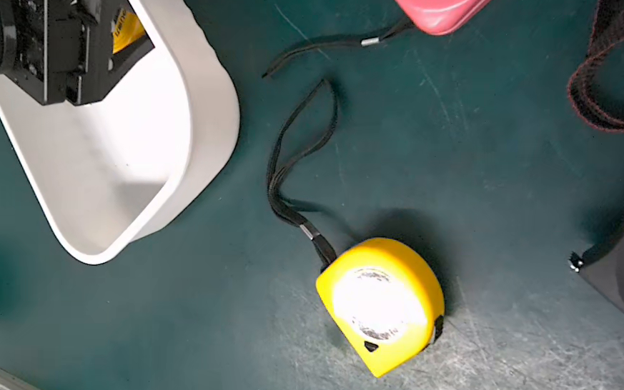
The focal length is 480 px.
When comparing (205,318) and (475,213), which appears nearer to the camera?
(475,213)

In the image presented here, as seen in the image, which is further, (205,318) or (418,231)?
(205,318)

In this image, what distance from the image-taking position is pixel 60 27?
0.776 ft

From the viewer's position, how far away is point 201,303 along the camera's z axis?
0.343 meters

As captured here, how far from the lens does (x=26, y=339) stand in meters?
0.471

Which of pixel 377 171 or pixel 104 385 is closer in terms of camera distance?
pixel 377 171

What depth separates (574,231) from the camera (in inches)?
9.36

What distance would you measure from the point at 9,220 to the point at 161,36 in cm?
33.5

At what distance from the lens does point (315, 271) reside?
29.7cm

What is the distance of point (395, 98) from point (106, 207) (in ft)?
0.729

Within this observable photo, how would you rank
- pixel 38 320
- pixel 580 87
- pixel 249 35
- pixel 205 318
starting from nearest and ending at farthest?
pixel 580 87, pixel 249 35, pixel 205 318, pixel 38 320

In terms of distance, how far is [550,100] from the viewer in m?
0.237

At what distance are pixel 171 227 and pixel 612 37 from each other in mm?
265

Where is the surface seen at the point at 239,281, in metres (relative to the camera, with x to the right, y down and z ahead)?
(-0.051, 0.055, 0.324)

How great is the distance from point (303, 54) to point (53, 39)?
139 mm

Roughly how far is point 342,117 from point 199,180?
91 millimetres

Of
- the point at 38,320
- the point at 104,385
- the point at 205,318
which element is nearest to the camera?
the point at 205,318

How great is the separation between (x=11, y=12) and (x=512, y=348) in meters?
0.294

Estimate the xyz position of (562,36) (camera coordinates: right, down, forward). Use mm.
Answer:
(100, -61, 233)

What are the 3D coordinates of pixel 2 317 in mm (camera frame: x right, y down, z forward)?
(-359, 133, 492)

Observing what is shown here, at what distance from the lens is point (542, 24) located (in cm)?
23.5

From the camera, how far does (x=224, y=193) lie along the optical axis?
322 millimetres

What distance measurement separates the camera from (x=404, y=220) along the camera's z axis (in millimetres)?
270
